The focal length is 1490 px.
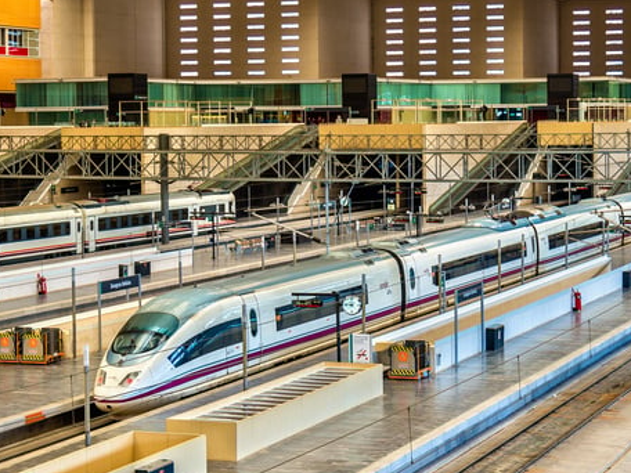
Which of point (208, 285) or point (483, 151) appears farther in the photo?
point (483, 151)

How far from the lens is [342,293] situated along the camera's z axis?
37.1m

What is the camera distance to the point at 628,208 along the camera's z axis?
6531 centimetres

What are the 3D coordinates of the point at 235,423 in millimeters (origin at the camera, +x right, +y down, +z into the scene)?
(-1282, 3022, 23883)

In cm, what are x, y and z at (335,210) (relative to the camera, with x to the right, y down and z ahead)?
(94, -120, 7019)

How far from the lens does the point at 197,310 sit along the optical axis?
30.3 m

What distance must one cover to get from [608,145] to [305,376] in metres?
50.2

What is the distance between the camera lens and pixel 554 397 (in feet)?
103

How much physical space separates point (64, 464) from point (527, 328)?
20.2m

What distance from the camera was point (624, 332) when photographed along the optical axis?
1562 inches

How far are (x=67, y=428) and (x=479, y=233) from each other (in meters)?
21.7

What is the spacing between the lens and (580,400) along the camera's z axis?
102 ft

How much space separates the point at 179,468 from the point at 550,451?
705 cm

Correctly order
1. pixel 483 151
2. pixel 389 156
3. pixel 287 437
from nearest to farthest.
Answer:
pixel 287 437
pixel 483 151
pixel 389 156

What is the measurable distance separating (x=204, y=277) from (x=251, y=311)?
19691 millimetres

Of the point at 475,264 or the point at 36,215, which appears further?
the point at 36,215

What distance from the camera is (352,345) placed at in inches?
1199

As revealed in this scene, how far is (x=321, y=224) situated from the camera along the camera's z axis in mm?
69340

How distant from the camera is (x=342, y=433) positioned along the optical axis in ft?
85.4

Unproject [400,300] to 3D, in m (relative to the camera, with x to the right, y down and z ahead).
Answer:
(2.37, 1.79, 41.39)

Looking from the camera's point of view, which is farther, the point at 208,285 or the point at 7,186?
the point at 7,186

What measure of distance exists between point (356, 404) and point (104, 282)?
22.4 ft

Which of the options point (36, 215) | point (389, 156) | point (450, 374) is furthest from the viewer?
point (389, 156)
